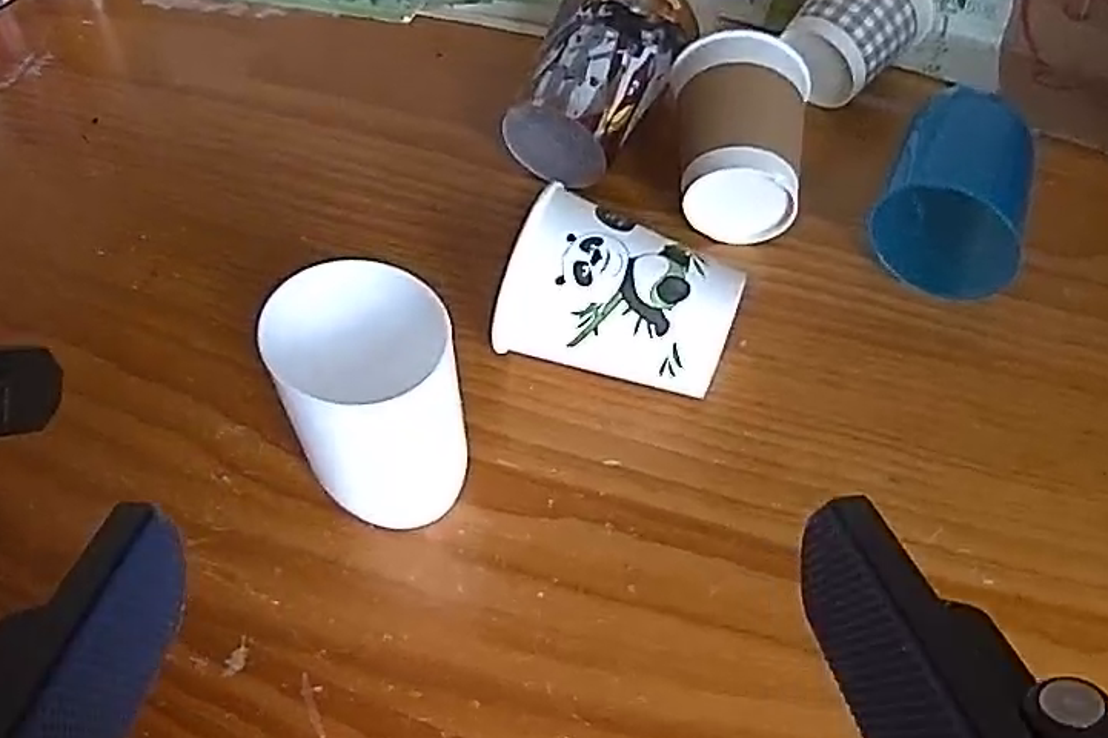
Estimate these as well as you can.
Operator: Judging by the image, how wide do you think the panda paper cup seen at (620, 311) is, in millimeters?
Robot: I'd say 60 millimeters.
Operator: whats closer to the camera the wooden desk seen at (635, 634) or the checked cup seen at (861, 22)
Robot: Going with the wooden desk.
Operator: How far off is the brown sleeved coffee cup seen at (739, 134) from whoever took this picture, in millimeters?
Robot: Approximately 410 millimeters.
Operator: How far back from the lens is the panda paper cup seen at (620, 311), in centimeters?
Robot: About 34.8 centimeters from the camera.
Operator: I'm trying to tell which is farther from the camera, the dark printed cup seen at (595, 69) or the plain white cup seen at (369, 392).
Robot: The dark printed cup is the more distant one.
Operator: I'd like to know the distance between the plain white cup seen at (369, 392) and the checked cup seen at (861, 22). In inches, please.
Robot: The distance is about 13.4 inches.
